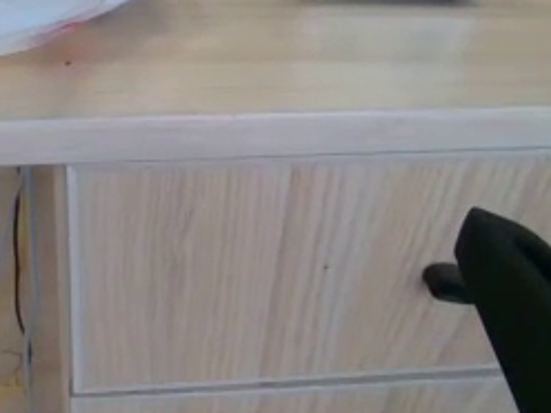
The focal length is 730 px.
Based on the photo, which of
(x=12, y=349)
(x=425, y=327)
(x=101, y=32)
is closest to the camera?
(x=101, y=32)

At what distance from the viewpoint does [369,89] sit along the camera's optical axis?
1.085 feet

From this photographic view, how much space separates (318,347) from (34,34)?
21.8 cm

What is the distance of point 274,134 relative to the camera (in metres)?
0.309

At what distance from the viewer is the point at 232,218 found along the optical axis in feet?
1.076

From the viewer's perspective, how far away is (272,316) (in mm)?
372

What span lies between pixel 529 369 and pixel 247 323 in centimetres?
26.2

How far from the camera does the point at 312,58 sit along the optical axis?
349 mm

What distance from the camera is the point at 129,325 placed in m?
0.351

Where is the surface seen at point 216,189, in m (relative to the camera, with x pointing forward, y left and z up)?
(0.317, 0.027, 0.007)

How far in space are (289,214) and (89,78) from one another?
0.355 feet

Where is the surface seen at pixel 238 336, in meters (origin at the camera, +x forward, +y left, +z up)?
(0.375, 0.020, -0.068)

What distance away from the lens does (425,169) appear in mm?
340

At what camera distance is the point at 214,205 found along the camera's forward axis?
32.1cm

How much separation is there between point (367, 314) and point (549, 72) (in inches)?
5.60

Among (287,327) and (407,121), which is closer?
(407,121)

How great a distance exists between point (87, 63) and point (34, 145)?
0.057m

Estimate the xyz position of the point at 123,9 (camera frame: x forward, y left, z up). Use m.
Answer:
(0.369, 0.079, 0.102)

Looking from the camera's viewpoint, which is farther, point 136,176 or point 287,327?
point 287,327

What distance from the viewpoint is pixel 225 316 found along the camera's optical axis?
364mm

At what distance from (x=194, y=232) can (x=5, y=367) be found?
0.719 m

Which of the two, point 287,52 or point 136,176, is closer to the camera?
point 136,176

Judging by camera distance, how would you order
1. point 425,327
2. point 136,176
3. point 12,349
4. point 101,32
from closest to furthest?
point 136,176 < point 101,32 < point 425,327 < point 12,349
